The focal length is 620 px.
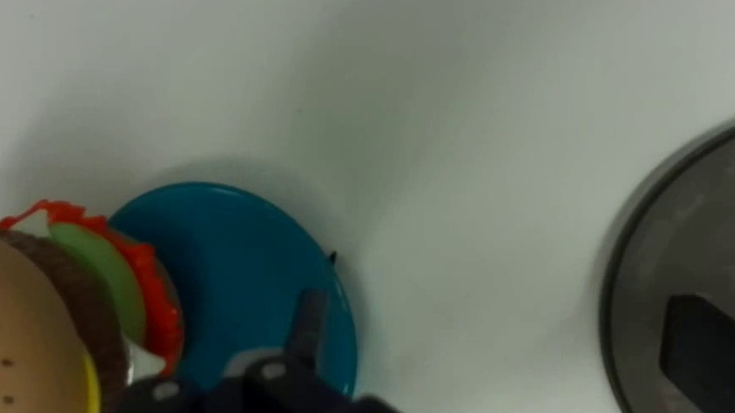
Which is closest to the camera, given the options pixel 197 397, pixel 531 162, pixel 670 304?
pixel 197 397

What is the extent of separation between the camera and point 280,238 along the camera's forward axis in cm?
18.5

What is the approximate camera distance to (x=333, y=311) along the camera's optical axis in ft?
0.60

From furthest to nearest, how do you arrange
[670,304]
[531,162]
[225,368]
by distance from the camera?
[225,368], [531,162], [670,304]

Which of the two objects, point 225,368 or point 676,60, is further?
point 225,368

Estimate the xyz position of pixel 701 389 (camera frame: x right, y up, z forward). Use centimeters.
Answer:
(7.6, -4.2, 13.8)

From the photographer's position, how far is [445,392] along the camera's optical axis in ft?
0.61

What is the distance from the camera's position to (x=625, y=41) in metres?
0.17

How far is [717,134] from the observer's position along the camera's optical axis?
0.16m

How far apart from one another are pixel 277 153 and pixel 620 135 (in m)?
0.10

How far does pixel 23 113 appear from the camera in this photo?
0.21m

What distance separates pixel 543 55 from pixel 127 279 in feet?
0.43

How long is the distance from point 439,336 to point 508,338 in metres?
0.02

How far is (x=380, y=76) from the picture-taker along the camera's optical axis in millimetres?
184

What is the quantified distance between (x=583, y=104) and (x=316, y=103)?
0.08 m

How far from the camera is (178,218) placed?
19.3 centimetres

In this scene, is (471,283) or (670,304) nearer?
(670,304)

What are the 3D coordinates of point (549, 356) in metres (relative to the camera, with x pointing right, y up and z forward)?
(0.053, -0.044, 0.178)

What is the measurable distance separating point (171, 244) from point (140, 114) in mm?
45

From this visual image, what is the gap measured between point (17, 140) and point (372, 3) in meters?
0.13

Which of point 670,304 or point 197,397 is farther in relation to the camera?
point 670,304

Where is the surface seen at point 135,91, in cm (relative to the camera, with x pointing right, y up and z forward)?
(-7.6, 3.8, 20.4)

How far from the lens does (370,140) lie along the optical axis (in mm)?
186
